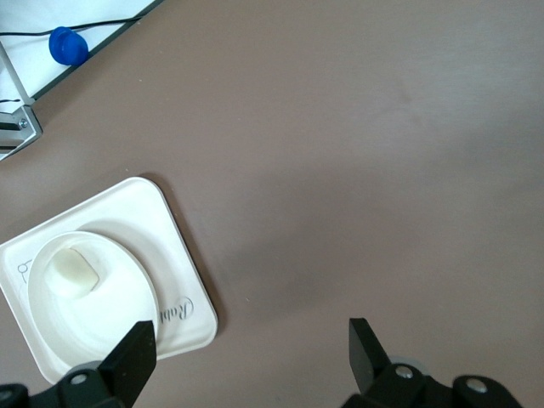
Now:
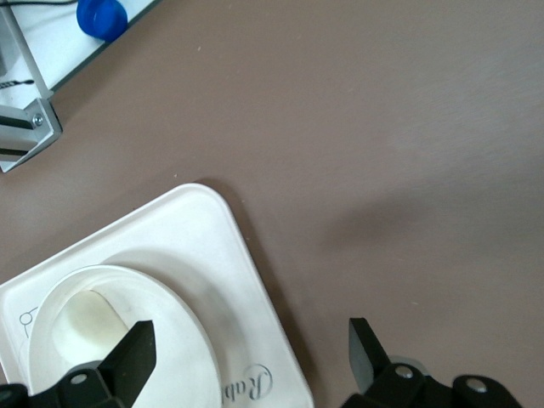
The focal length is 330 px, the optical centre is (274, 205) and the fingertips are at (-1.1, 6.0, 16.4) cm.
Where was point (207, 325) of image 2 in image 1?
[150, 273]
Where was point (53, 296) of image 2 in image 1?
[42, 252]
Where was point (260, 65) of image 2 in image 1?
[182, 95]
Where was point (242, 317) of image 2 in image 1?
[173, 266]
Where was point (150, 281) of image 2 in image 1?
[110, 242]
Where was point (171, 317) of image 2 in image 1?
[126, 267]
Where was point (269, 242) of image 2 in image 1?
[190, 217]
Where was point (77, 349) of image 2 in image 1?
[63, 287]
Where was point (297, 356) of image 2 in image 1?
[209, 292]
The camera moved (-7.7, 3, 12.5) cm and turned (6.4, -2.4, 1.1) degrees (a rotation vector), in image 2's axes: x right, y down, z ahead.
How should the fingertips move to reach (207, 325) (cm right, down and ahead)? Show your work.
In image 1: (150, 273)
Lens distortion: small
Without the rotation = (150, 273) rotated by (-6.4, 2.4, -1.1) degrees = (164, 313)
Parallax in x = 164 − 207 = -43 px
Pixels from centre = 164 − 274 = -110 px
Depth = (focal length × move right − pixels from centre × move ahead) ÷ parallax = (330 × (-7.7) − (-110) × 12.5) ÷ (-43) = (-2541 − (-1375)) ÷ (-43) = -1166 ÷ (-43) = 27.1 cm
Right of the camera = (x − centre x) × depth ÷ focal length = (207 − 274) × 27.1 ÷ 330 = -5.5 cm
Down from the camera = (y − centre y) × depth ÷ focal length = (325 − 205) × 27.1 ÷ 330 = 9.9 cm
Offset = (right, down, depth) − fingertips = (-5.5, 9.9, 27.1) − (-1.1, 6.0, 16.4) = (-4.4, 3.9, 10.7) cm
Between the fingers? no
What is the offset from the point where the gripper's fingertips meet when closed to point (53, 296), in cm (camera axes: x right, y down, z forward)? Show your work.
In image 1: (42, 252)
Lens distortion: small
Without the rotation = (42, 252) rotated by (-6.4, 2.4, -1.1) degrees = (58, 293)
Parallax in x = 58 − 53 = 5 px, too small to triangulate
Depth by eye ≈ 29.0 cm
Right of the camera ≈ -19.7 cm
Down from the camera ≈ 8.1 cm
Offset = (right, down, depth) − fingertips = (-19.7, 8.1, 29.0) − (-1.1, 6.0, 16.4) = (-18.6, 2.1, 12.6) cm
Between the fingers? no
